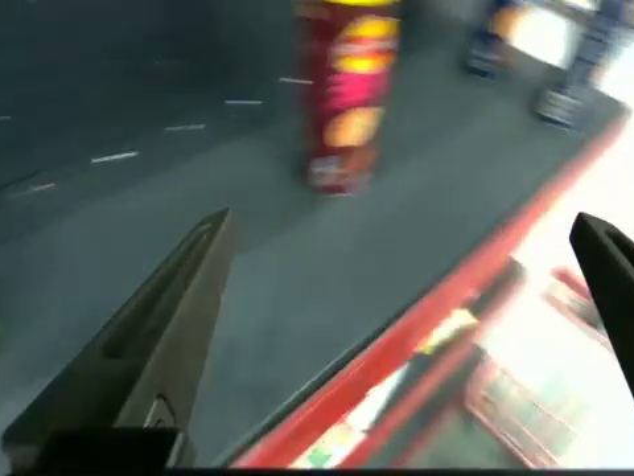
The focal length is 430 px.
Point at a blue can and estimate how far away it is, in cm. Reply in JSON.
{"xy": [490, 40], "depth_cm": 57.8}
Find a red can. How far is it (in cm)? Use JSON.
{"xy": [350, 25], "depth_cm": 31.9}
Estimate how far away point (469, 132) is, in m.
0.534
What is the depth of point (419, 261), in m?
0.399
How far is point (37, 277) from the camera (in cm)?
36.0
